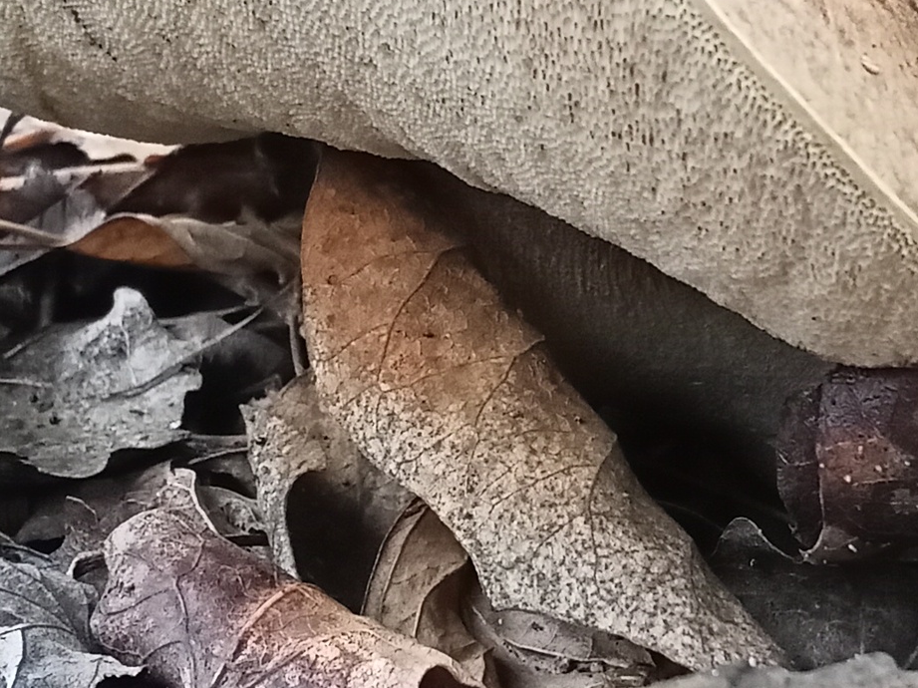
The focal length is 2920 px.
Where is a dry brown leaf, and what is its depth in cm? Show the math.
Pixel: (492, 427)
Endpoints: (308, 205), (696, 666)
Span in the image = √((696 − 308)² + (666 − 205)²) = 603 px
Actual span ≈ 6.9 cm
Depth = focal length × actual span / span in the image = 2920 × 6.9 / 603 = 33.4 cm
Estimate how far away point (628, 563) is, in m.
0.327
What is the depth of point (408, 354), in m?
0.339
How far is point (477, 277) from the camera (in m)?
0.346
